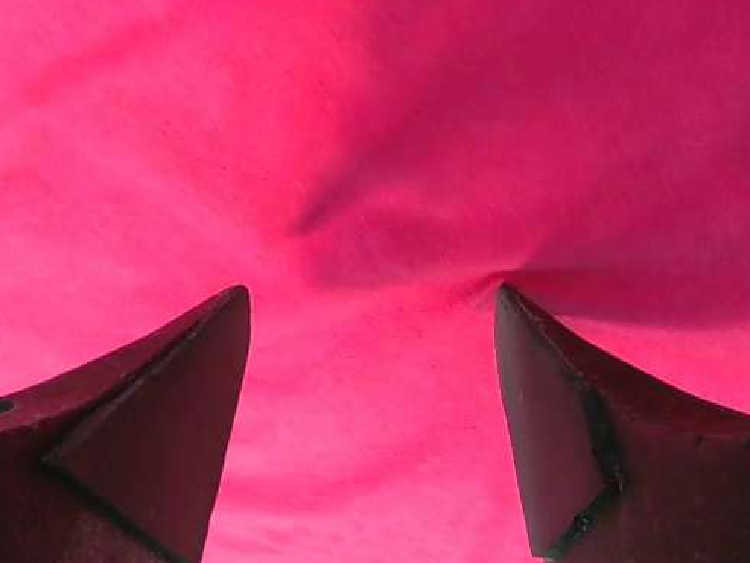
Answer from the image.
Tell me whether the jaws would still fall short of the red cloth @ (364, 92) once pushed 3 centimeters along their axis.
No.
